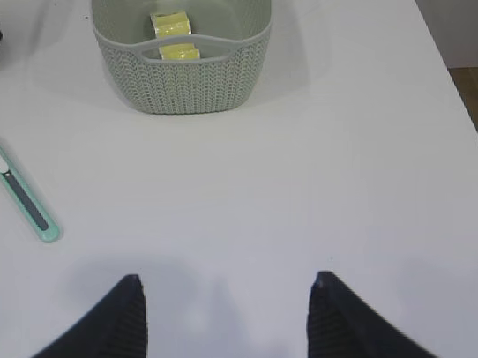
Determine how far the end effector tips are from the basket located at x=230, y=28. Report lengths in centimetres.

~42.9 centimetres

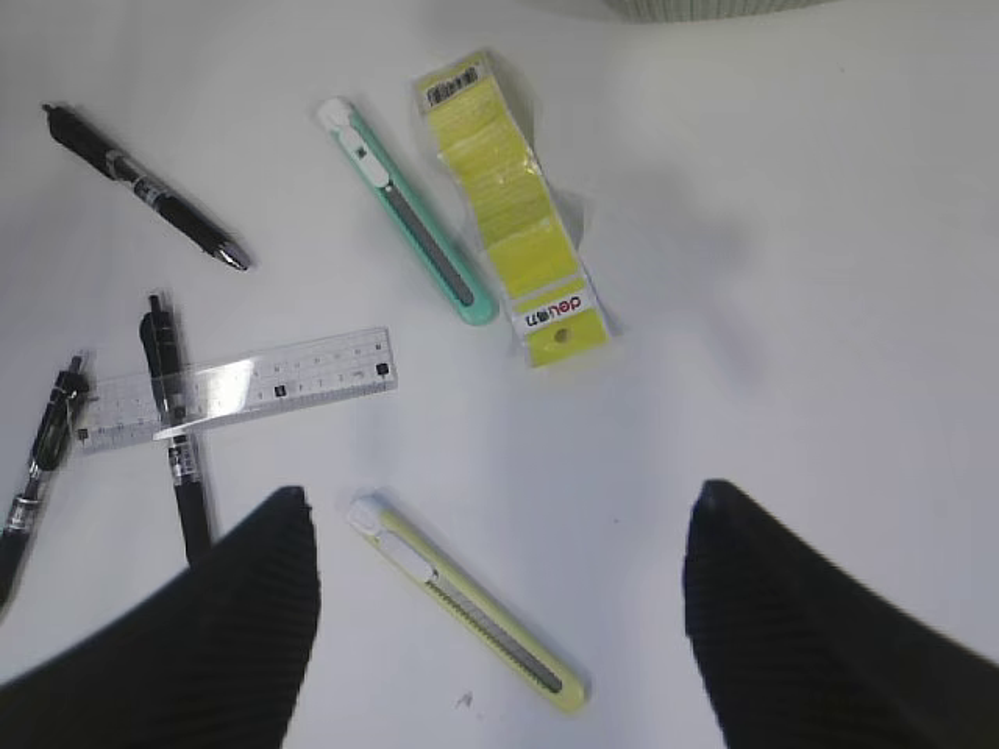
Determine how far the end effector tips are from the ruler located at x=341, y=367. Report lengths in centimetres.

~25.0 centimetres

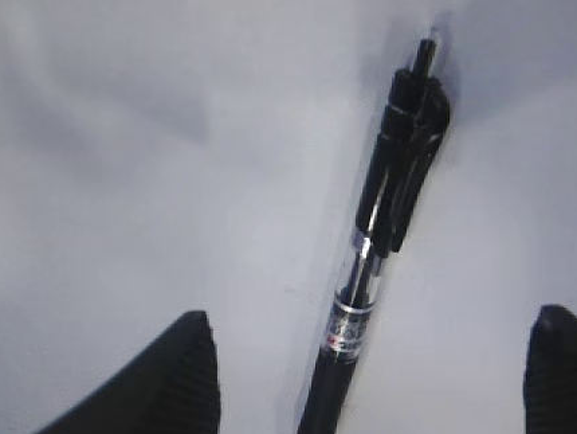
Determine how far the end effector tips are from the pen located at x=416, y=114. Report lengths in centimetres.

~5.9 centimetres

